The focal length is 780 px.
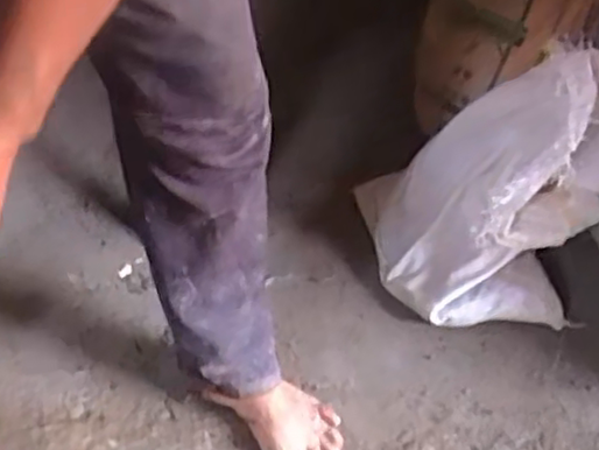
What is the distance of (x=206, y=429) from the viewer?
93.9cm

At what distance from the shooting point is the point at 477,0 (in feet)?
3.79

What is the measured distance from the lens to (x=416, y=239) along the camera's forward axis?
1099mm

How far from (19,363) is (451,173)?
61.0cm

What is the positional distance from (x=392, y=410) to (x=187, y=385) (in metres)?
0.25

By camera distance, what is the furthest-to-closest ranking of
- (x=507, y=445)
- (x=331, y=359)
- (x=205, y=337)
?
(x=331, y=359) → (x=507, y=445) → (x=205, y=337)

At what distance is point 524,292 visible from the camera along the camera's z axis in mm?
1112

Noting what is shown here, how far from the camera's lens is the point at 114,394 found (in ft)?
3.16

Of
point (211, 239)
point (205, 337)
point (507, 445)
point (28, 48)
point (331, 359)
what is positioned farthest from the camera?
point (331, 359)

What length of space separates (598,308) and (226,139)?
0.71m

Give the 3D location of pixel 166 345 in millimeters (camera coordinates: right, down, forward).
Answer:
(-174, 157, 1033)

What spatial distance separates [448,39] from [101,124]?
572 mm

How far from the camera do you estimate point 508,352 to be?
3.467 feet

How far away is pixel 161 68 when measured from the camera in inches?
24.83

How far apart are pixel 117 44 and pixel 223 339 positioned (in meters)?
0.36

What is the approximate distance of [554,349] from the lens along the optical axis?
1052 millimetres

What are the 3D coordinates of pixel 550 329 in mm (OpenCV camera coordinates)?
(343, 142, 1071)

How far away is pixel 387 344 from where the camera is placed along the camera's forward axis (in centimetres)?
105.9

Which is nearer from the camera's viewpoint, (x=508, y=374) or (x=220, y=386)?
(x=220, y=386)

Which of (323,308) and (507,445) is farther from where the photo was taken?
(323,308)

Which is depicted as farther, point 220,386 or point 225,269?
point 220,386

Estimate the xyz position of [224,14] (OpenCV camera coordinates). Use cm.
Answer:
(-5.9, -16.6, 61.3)

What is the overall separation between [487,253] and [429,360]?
0.539 ft
